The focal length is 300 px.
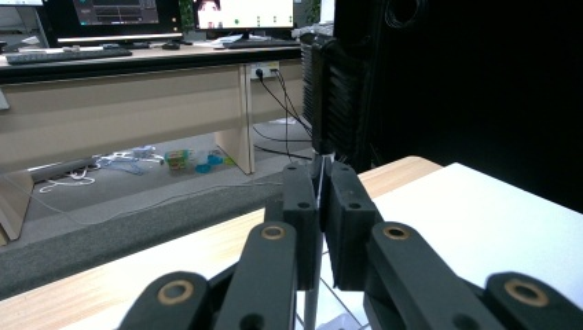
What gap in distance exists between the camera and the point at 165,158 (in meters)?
1.986

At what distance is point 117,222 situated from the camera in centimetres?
148.4

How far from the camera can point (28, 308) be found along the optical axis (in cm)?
33.5

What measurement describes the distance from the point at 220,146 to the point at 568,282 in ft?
6.588

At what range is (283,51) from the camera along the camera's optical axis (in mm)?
1133

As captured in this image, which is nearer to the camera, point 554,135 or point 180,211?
point 554,135

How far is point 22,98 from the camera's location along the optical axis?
1155 mm

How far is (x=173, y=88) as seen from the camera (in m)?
1.451

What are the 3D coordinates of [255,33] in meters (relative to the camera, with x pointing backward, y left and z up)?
(-1.846, 0.224, 0.817)

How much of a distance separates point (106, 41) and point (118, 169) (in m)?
0.795

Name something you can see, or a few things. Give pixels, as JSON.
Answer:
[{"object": "thin black stick", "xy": [318, 180]}]

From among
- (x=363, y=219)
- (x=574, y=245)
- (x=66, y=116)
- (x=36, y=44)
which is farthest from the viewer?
(x=36, y=44)

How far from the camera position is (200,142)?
2.290 m

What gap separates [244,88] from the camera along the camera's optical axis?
5.276 feet

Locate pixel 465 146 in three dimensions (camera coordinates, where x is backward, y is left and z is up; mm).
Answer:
(-1109, -650, 71)

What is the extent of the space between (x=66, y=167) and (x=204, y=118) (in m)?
1.021

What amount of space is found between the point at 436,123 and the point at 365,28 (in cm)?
51.7

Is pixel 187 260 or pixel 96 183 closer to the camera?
pixel 187 260
